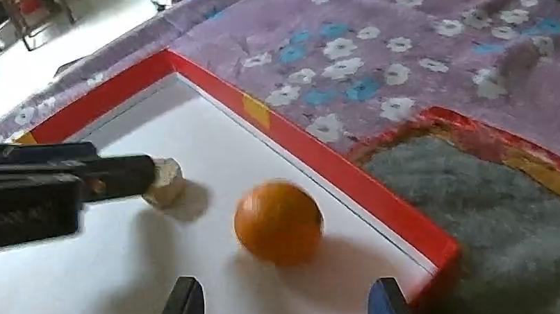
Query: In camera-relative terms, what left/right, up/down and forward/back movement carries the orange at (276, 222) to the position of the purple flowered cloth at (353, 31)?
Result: 58 millimetres right / 131 millimetres up / 148 millimetres forward
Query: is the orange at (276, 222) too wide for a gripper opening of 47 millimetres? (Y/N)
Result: N
